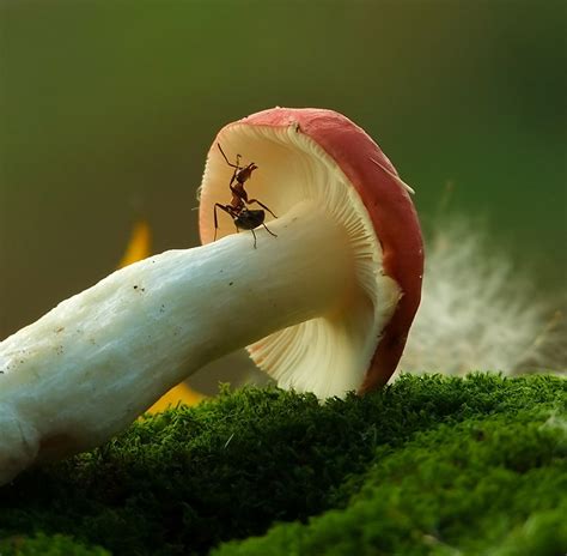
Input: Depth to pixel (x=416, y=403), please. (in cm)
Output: 12.4cm
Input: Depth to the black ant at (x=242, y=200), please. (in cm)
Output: 14.0cm
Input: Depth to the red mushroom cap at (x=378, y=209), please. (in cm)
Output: 12.3cm
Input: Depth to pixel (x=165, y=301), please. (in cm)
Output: 12.6cm
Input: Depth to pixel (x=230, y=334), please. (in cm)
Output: 12.9cm
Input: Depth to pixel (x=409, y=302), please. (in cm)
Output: 12.7cm
